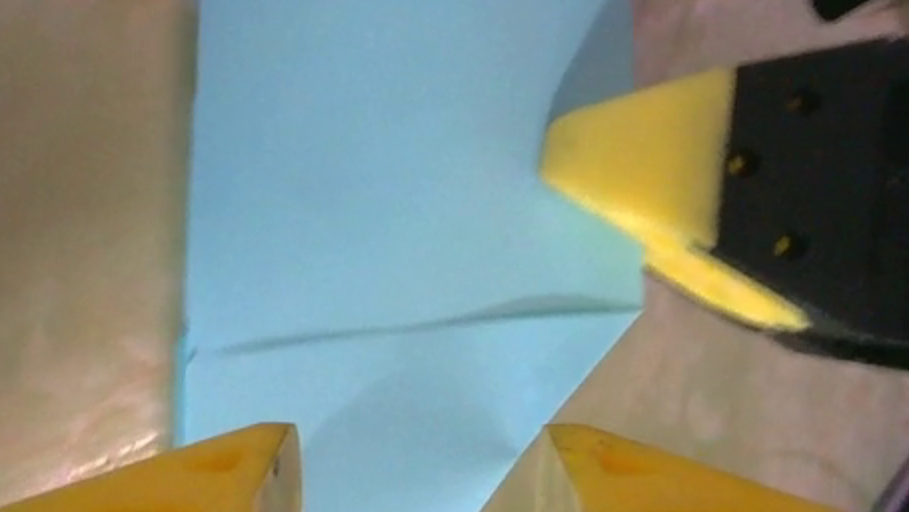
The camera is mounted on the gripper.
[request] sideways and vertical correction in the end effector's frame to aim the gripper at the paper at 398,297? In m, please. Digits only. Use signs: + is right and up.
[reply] [-0.004, -0.028]
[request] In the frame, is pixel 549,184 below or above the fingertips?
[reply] Above.
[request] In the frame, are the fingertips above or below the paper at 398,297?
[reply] Below.
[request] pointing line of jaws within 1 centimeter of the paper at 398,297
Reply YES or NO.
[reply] NO.
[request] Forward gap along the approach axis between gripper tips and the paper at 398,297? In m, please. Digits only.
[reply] 0.058
